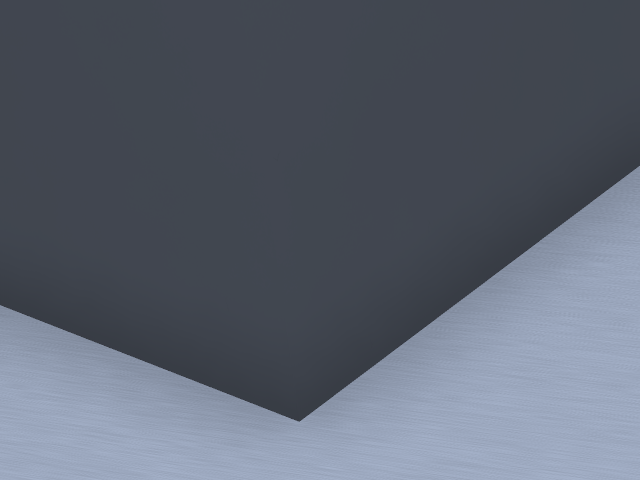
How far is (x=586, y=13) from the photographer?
618 mm

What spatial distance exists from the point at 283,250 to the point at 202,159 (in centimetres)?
3.8

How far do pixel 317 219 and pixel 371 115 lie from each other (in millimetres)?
39

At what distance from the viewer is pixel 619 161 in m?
0.663

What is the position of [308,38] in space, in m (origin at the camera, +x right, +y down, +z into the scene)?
(-0.003, -0.061, 0.498)

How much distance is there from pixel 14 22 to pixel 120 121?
0.172ft

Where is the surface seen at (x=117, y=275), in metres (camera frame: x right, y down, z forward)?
(-0.070, 0.012, 0.571)

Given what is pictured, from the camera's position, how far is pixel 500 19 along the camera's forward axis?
1.886 feet

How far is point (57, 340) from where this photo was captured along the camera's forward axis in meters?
0.603

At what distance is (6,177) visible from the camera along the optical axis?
23.26 inches

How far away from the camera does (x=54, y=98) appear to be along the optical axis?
1.808ft

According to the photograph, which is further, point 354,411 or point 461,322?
point 461,322

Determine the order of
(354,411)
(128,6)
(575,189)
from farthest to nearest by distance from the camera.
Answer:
(575,189) → (354,411) → (128,6)

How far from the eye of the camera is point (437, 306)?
0.586 meters

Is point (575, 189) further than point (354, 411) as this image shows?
Yes

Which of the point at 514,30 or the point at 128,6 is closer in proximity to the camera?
the point at 128,6

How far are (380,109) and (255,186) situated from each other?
57 millimetres

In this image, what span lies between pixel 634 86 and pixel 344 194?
0.181 m

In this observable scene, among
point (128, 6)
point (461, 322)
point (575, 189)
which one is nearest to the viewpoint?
point (128, 6)

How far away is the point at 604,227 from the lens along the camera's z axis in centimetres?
63.4

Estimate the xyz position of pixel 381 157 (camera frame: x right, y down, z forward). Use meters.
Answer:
(0.020, -0.027, 0.540)

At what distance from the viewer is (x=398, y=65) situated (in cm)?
53.6
